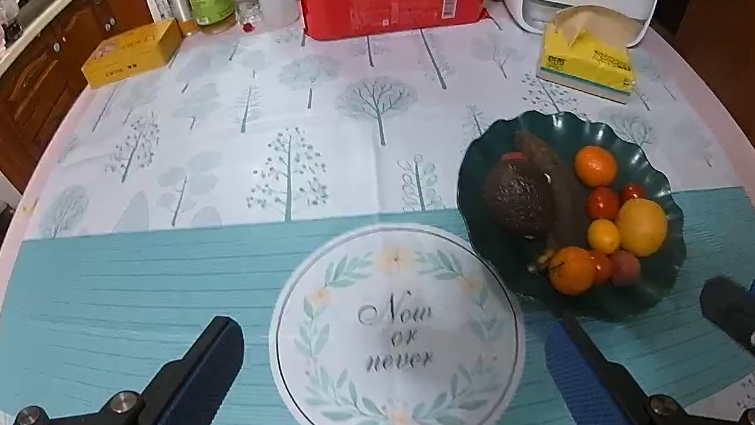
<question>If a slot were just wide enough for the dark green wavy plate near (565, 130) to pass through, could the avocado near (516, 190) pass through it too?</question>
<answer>Yes.</answer>
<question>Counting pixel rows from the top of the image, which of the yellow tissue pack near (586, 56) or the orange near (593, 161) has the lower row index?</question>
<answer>The yellow tissue pack.</answer>
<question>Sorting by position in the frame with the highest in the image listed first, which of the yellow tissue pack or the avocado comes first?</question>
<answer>The yellow tissue pack.</answer>
